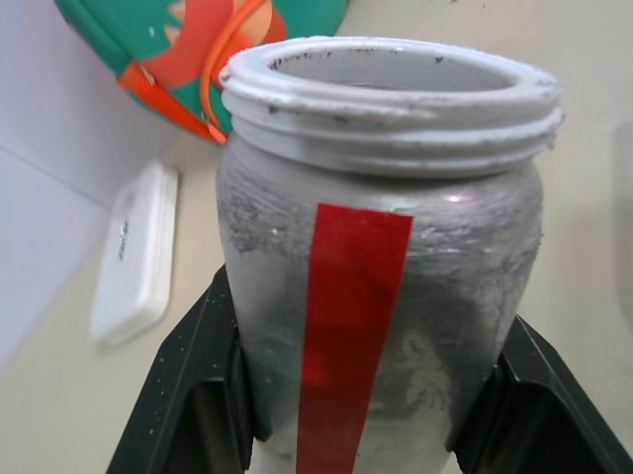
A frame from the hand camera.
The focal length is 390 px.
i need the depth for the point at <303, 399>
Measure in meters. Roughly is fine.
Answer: 0.06m from the camera.
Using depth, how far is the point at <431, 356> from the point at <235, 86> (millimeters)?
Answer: ~47mm
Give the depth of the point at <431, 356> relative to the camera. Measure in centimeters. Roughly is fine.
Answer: The depth is 5cm.
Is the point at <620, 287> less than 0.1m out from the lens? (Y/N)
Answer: N
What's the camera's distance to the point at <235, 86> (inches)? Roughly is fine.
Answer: About 2in.
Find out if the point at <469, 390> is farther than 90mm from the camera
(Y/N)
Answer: N
